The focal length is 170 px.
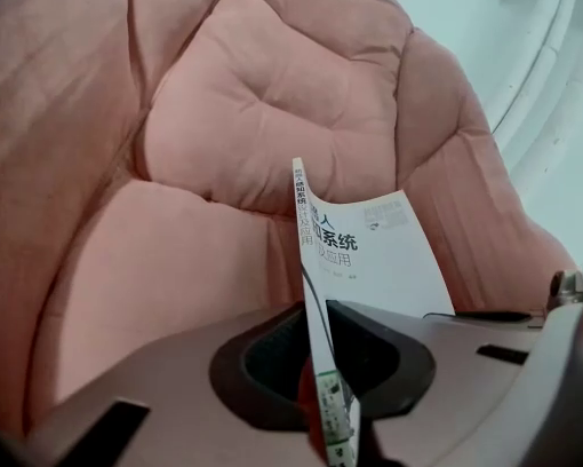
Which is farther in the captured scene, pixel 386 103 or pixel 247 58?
pixel 386 103

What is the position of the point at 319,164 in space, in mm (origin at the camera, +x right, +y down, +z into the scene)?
(35, -89, 209)

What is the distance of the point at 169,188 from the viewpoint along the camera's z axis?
0.395 feet

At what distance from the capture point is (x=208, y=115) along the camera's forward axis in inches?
5.27

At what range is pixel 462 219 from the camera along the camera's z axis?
0.16 meters

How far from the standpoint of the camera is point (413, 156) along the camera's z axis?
22.5 centimetres

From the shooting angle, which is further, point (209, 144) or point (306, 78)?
point (306, 78)

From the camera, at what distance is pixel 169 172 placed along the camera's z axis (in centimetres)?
12.9

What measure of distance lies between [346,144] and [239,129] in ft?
0.49

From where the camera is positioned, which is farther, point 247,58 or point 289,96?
point 289,96

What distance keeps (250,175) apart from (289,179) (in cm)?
4.7

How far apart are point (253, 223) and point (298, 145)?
0.11 meters

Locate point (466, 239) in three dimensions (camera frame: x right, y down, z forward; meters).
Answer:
(0.219, 0.015, 0.156)

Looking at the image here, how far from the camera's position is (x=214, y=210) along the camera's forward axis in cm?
13.9

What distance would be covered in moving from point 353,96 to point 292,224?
21.5cm

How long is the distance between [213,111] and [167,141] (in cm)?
5.1

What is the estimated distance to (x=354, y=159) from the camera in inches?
8.59

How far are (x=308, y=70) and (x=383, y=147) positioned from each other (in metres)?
0.16

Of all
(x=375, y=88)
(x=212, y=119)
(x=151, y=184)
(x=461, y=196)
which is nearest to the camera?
(x=151, y=184)

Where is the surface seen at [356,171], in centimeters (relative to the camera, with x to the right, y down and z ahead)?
(9.0, -8.7, 22.0)

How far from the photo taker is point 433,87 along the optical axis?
0.18 m

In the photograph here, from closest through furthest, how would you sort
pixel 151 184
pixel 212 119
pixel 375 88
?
1. pixel 151 184
2. pixel 212 119
3. pixel 375 88

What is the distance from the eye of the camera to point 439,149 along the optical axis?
7.88 inches
